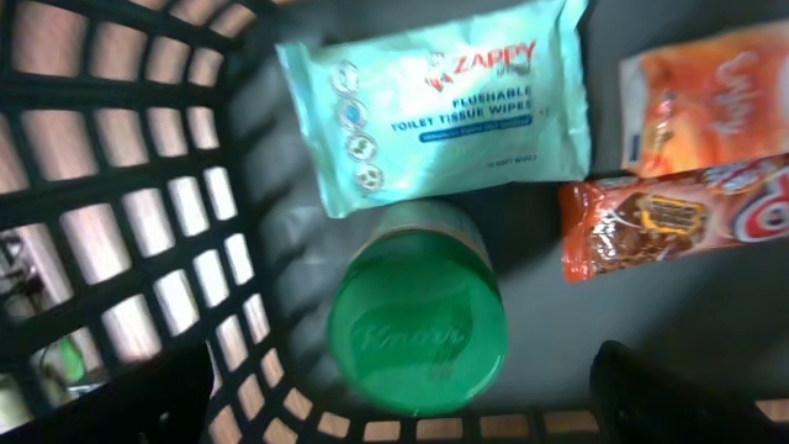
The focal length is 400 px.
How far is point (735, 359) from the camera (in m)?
0.21
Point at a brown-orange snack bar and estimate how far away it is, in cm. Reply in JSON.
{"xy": [666, 222], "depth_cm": 18.8}
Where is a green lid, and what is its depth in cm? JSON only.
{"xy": [418, 326], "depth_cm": 14.2}
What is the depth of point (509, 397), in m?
0.23
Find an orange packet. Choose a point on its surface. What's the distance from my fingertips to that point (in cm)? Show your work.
Where the fingertips would meet: at (393, 364), depth ~ 9.5 cm
Orange packet: at (709, 104), depth ~ 16.0 cm
Forward = object depth - fingertip depth = 16.0 - 9.5 = 6.5 cm
Right of the fingertips ~ 12.7 cm
Down from the fingertips ~ -8.1 cm
Straight-line distance = sqrt(forward**2 + right**2 + down**2) = sqrt(6.5**2 + 12.7**2 + (-8.1)**2) = 16.4 cm
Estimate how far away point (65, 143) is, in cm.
12.6
